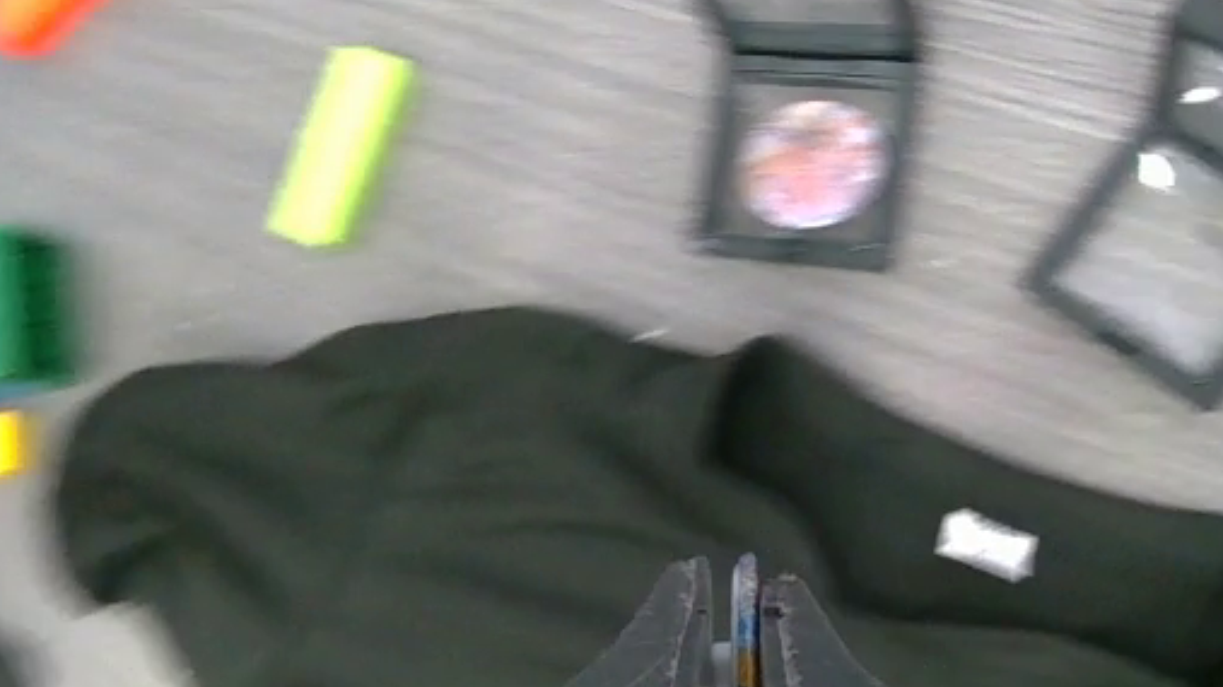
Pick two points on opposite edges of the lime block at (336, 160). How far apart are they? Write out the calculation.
Actual size ≈ 7.8 cm
Endpoints: (305, 243), (380, 50)
Apparent size = sqrt((380 - 305)^2 + (243 - 50)^2) = 207 px
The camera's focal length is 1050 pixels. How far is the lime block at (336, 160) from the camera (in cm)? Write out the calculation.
Distance = focal length * actual size / apparent size = 1050 * 7.8 / 207 = 39.6 cm
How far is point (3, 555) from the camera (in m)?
0.440
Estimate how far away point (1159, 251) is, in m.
0.318
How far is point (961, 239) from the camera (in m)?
0.337
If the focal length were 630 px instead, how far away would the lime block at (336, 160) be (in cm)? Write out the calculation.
Distance = focal length * actual size / apparent size = 630 * 7.8 / 207 = 23.7 cm
